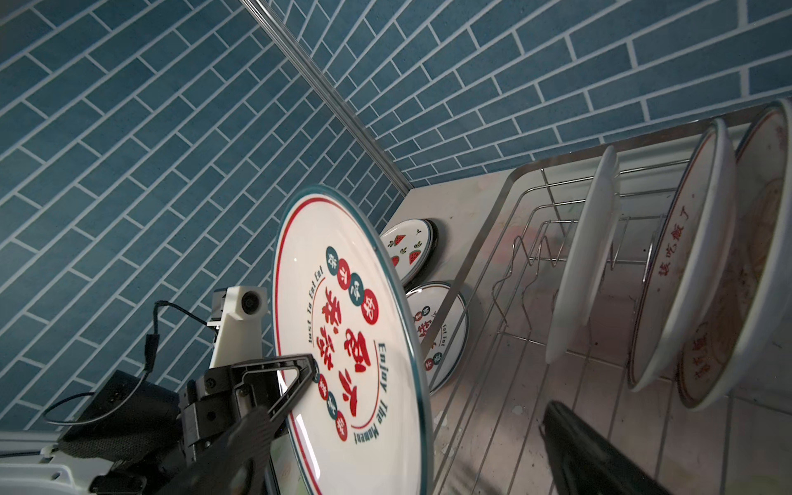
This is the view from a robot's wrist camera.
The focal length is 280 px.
Input: For the dish rack seen at (719, 449) to end up at the lettered plate seen at (430, 291), does it shift right or left?
(A) left
(B) right
Output: A
Input: Against the lettered plate seen at (430, 291), is the dish rack seen at (719, 449) nearer to or farther from the camera? Choose closer or farther.
(A) closer
(B) farther
Output: A
Input: In the camera image, is the lettered plate seen at (430, 291) up or down from the dish rack seen at (719, 449)?
(A) down
(B) up
Output: B
